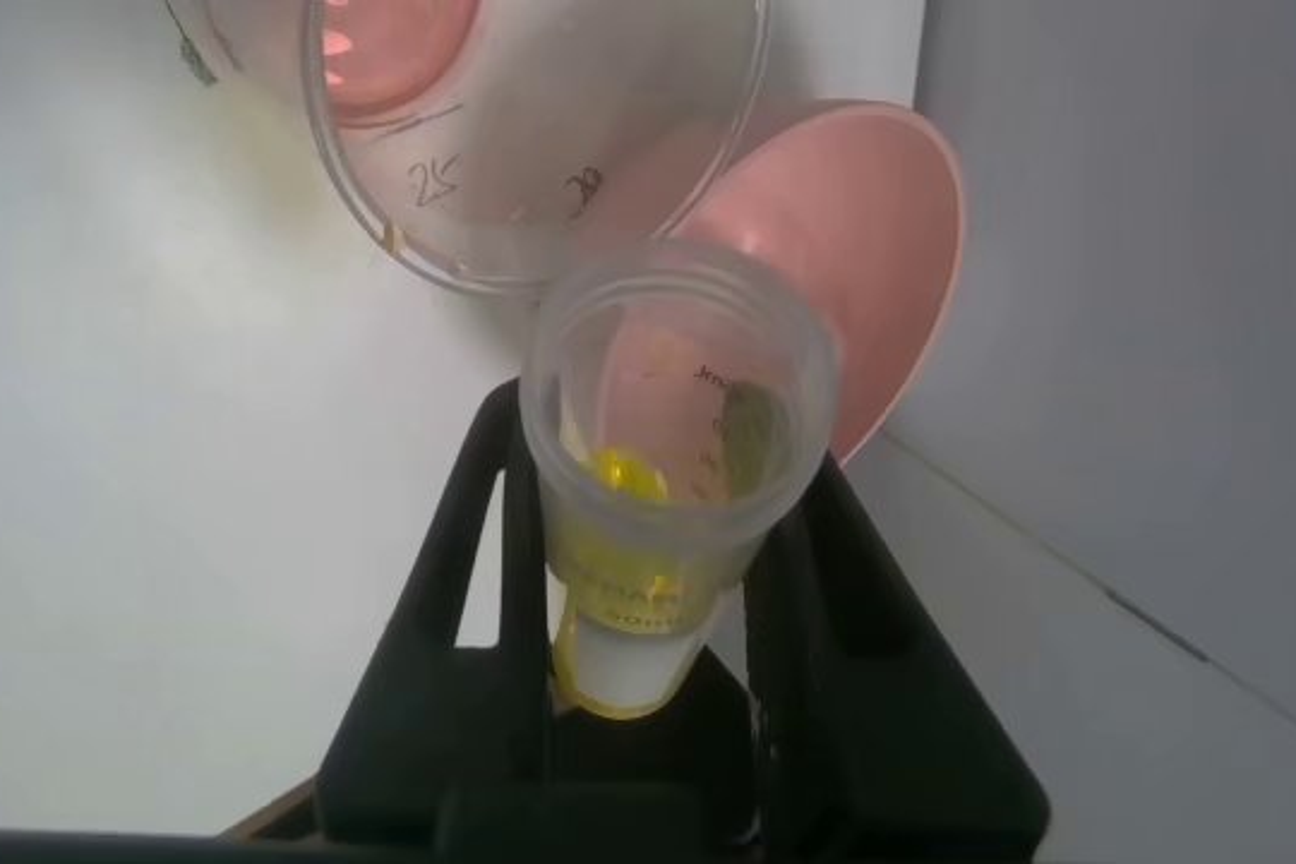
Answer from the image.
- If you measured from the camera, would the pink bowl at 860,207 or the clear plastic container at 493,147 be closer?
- The clear plastic container is closer.
